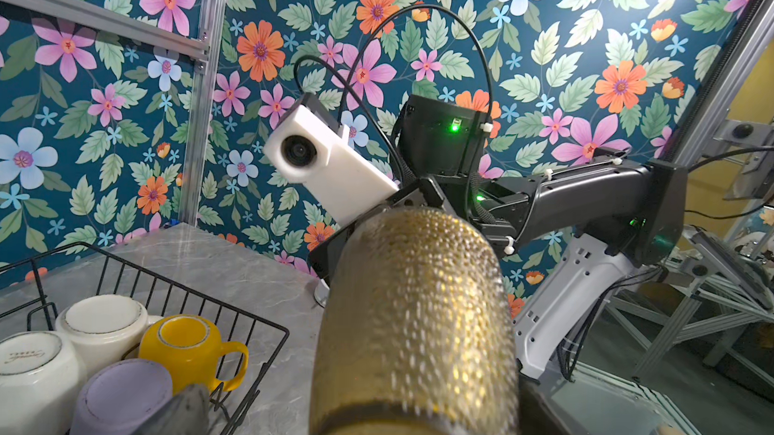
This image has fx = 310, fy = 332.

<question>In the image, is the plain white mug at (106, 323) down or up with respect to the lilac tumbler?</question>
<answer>up</answer>
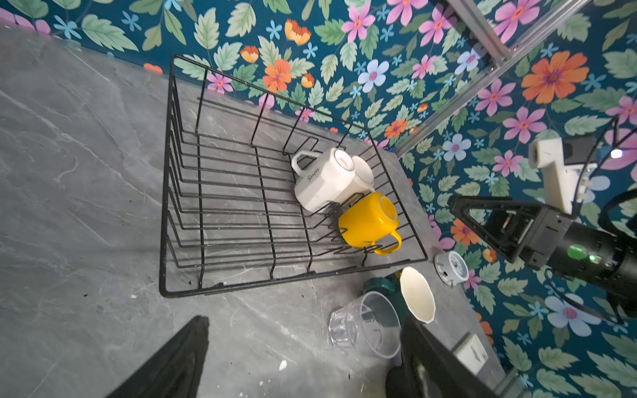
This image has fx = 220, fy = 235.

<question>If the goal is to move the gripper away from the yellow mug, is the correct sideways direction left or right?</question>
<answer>left</answer>
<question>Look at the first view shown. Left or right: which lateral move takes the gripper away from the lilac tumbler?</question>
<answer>right</answer>
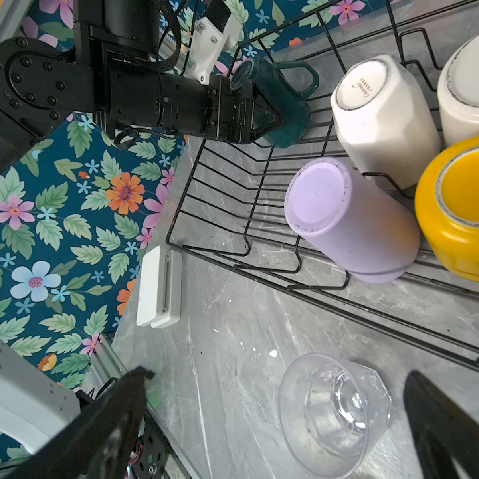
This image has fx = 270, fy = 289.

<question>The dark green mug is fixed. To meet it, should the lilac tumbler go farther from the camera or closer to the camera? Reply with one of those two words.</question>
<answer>farther</answer>
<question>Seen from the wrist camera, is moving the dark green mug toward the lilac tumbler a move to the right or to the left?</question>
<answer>right</answer>
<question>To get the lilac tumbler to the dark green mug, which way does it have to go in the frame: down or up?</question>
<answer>up</answer>
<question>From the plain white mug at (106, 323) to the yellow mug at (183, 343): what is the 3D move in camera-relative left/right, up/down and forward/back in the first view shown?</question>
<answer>9.2cm to the right, then 1.6cm down, then 1.1cm back</answer>
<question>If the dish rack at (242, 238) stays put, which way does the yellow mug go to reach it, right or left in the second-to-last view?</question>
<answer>left</answer>
